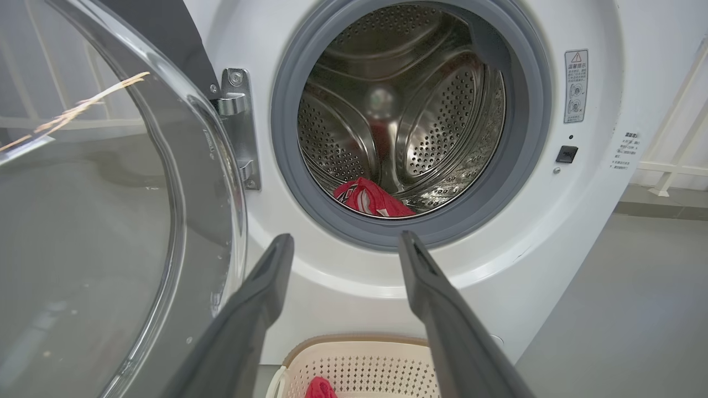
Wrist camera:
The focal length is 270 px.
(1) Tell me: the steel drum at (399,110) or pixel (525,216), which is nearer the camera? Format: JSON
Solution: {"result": "pixel (525,216)"}
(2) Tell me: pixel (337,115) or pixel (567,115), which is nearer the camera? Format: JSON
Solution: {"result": "pixel (567,115)"}
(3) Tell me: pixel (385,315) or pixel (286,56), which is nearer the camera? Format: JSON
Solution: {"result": "pixel (286,56)"}
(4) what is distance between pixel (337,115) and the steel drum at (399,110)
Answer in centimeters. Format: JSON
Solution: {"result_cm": 14.3}
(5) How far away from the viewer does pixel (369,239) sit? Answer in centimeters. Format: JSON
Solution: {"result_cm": 39.4}
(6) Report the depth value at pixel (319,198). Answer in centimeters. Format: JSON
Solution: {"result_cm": 38.2}
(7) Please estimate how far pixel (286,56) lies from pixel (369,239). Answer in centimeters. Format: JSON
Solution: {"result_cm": 25.6}
